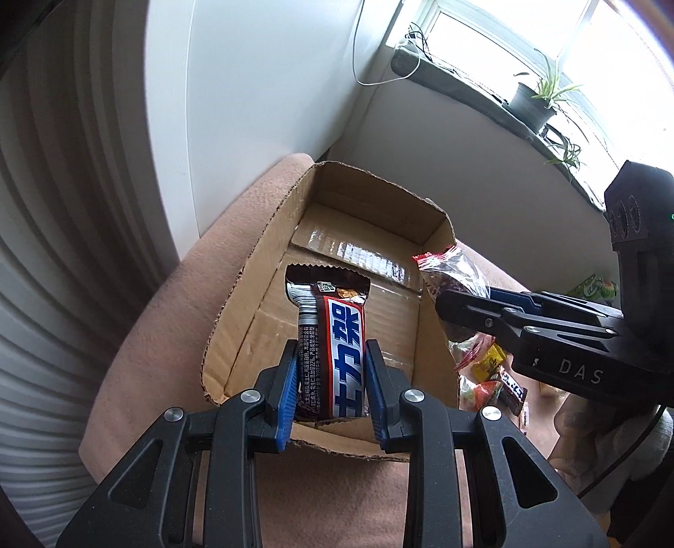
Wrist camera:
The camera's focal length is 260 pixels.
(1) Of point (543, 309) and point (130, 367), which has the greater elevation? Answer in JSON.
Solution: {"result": "point (543, 309)"}
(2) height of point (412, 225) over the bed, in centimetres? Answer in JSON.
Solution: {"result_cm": 2.4}
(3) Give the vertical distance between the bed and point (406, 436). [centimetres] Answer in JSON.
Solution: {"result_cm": 14.1}
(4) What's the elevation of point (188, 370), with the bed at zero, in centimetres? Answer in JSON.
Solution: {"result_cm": 0.0}
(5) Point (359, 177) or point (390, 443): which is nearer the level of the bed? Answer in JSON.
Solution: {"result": "point (359, 177)"}
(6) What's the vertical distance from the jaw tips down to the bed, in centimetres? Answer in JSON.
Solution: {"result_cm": 8.7}
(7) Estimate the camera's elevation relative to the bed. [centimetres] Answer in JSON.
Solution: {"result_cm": 21.1}
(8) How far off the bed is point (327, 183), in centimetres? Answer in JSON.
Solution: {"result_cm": 3.2}
